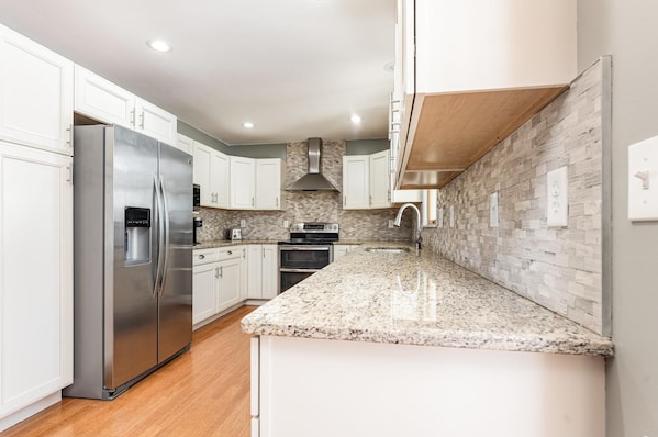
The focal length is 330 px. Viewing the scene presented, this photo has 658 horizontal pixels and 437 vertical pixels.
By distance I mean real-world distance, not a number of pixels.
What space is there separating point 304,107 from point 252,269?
7.62 feet

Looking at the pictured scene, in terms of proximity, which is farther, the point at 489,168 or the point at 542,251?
the point at 489,168

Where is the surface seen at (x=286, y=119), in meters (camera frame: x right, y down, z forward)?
(-0.52, -1.20, 4.05)

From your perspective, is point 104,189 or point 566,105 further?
point 104,189

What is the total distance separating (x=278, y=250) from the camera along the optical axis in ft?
15.2

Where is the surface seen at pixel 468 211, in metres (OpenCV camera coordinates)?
(0.64, -0.03, 1.52)

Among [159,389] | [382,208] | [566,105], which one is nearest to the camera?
[566,105]

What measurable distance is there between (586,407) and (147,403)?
7.55ft

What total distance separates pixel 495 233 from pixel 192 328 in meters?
2.99

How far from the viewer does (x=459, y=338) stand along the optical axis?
1.88 feet

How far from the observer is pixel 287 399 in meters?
0.66

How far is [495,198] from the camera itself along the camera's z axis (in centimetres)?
111

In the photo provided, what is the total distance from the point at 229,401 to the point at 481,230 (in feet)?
5.93

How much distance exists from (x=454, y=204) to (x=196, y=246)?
2781 millimetres

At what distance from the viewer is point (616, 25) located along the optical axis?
54 centimetres

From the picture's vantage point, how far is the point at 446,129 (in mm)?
966

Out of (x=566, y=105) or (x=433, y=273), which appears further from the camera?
(x=433, y=273)

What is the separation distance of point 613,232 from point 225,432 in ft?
6.28

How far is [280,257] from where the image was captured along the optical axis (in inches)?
182

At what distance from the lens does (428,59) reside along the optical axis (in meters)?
0.68

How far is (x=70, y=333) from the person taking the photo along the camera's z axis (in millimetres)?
2057

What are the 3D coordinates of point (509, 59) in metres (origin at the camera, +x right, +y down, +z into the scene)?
(0.36, -0.32, 0.68)

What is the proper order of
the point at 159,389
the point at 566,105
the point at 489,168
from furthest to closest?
the point at 159,389 → the point at 489,168 → the point at 566,105
